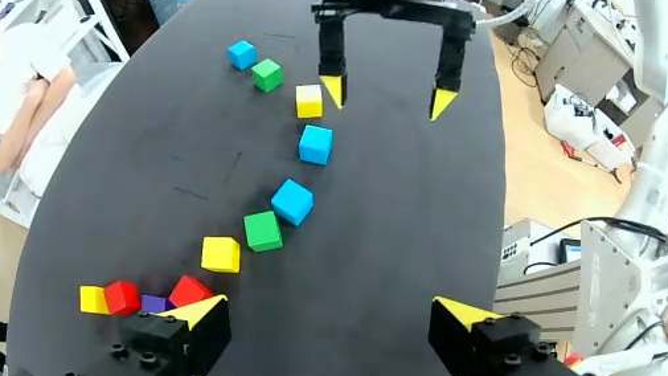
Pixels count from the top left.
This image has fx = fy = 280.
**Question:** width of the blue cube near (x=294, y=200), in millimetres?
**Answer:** 36 millimetres

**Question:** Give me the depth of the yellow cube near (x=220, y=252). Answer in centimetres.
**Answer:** 25 centimetres

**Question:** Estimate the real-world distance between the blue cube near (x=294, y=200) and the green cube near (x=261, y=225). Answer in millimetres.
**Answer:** 40 millimetres

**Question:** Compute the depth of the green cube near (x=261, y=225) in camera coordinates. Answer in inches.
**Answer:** 10 inches

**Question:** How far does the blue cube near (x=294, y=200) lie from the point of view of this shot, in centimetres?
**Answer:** 27 centimetres

